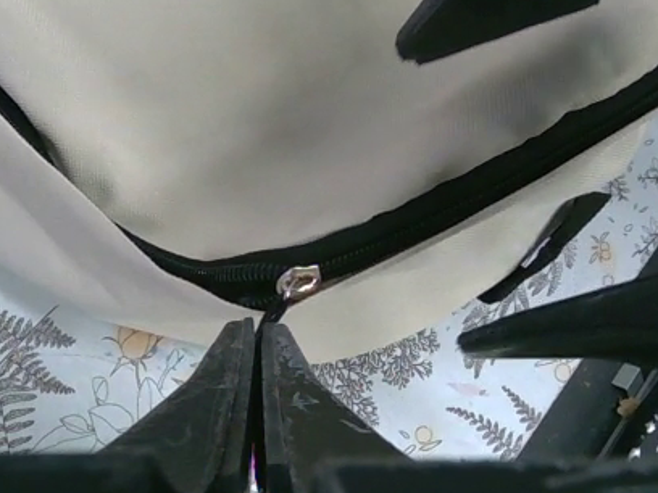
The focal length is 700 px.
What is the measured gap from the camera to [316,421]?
0.294ft

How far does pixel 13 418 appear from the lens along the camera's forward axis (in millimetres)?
253

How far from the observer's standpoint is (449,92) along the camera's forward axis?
204 mm

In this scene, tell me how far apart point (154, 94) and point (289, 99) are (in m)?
0.041

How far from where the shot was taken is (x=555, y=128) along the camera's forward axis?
0.644 feet

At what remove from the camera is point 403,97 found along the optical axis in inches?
8.12

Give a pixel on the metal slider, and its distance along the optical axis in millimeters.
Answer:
(297, 281), 175 millimeters

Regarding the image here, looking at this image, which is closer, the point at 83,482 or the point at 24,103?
the point at 83,482

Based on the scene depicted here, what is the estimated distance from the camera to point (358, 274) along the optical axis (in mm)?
181

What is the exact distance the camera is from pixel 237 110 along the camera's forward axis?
0.680 feet

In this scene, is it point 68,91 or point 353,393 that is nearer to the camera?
point 68,91

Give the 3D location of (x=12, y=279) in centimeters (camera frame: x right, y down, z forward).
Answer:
(-12.6, 1.3, 26.6)

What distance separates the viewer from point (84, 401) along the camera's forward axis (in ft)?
0.858

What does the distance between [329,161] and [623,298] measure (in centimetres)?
10.1

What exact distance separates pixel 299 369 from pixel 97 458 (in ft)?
0.258

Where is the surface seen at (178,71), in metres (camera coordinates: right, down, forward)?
(-0.045, -0.052, 0.205)

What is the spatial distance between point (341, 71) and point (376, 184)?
3.6 centimetres

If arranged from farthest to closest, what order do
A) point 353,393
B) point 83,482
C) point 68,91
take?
point 353,393 → point 68,91 → point 83,482
